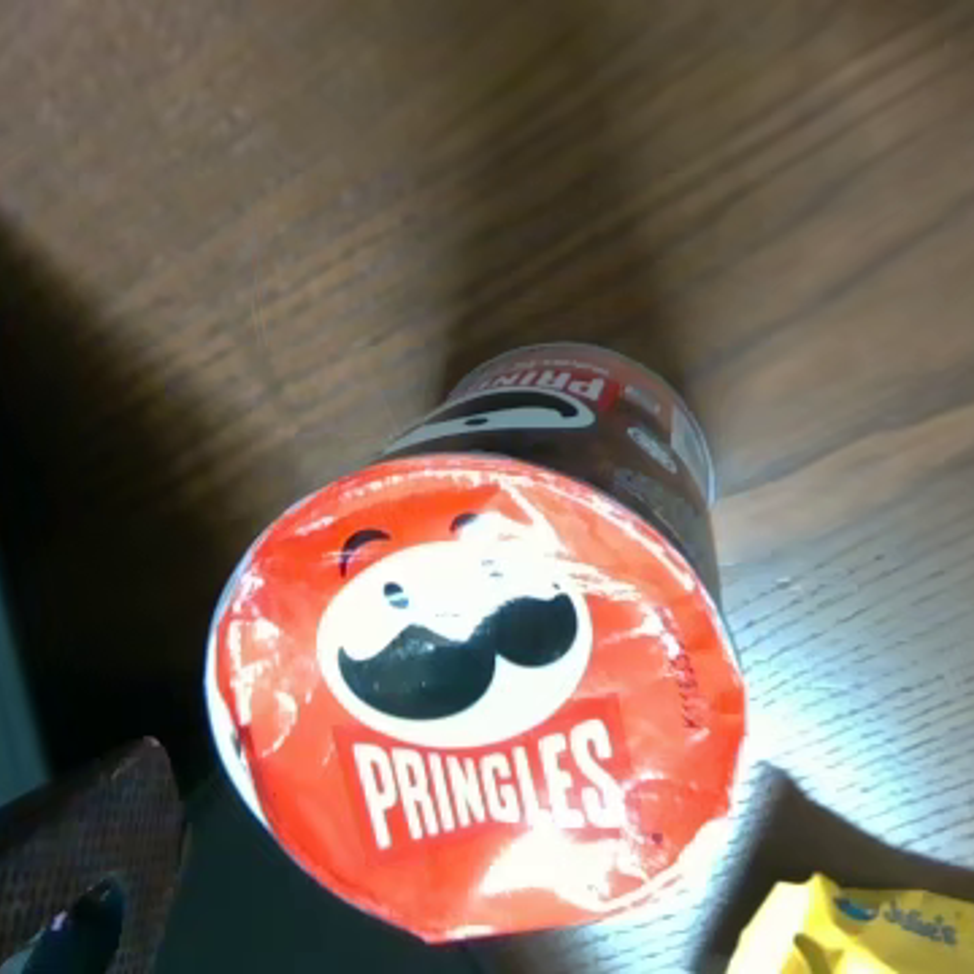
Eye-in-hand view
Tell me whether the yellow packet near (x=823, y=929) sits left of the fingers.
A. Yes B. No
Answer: B
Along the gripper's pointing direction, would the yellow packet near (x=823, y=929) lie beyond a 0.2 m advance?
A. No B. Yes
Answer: A
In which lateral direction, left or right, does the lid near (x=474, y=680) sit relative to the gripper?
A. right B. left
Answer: B
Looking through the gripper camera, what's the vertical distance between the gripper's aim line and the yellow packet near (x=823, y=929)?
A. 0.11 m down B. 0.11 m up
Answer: A
